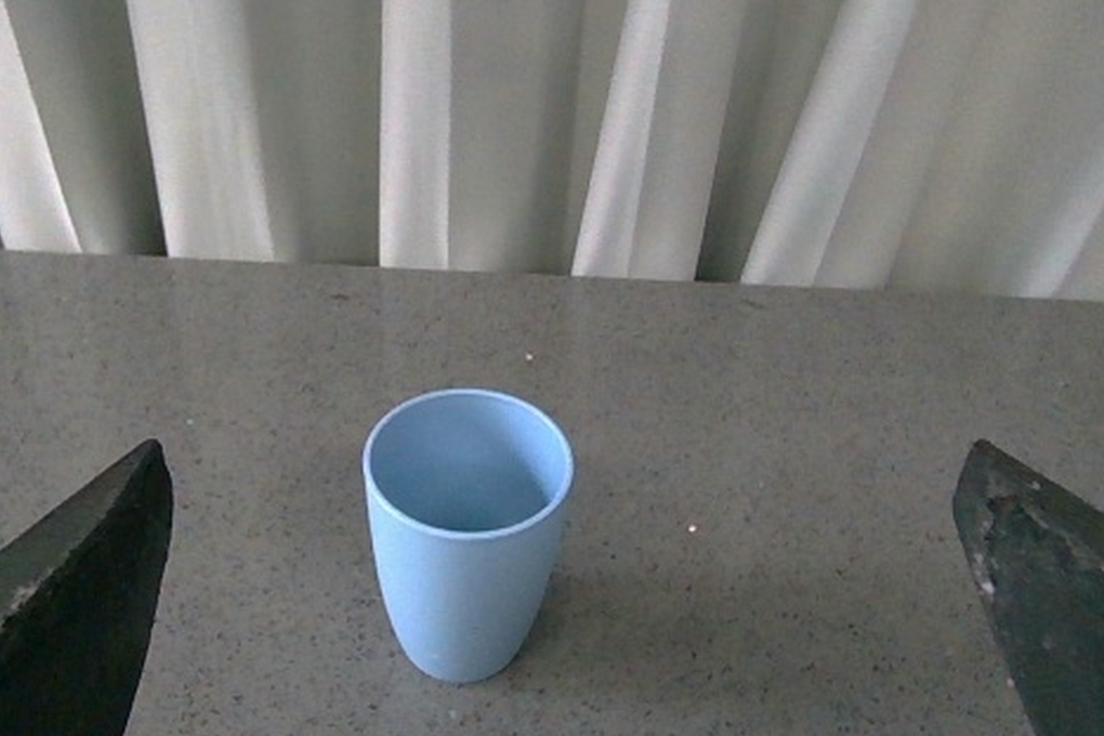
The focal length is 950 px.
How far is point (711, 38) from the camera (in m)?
0.547
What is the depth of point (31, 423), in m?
0.508
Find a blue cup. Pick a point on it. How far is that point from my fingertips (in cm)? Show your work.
Where the fingertips would meet: pixel (548, 477), depth ≈ 10.2 cm
Blue cup: pixel (463, 465), depth ≈ 39.4 cm
Forward = object depth - fingertip depth = 39.4 - 10.2 = 29.2 cm
Right of the fingertips ≈ -1.0 cm
Down from the fingertips ≈ 5.7 cm
Distance = √(forward² + right² + down²) = √(29.2² + (-1.0)² + 5.7²) = 29.8 cm
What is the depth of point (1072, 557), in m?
0.081
